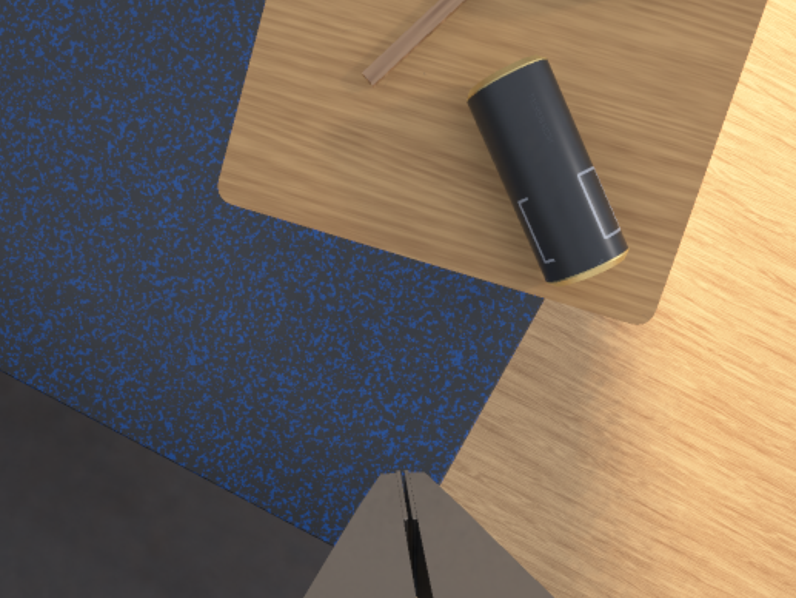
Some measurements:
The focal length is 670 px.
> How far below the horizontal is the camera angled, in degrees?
85 deg
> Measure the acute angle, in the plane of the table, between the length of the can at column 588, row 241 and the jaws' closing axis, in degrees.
67 deg
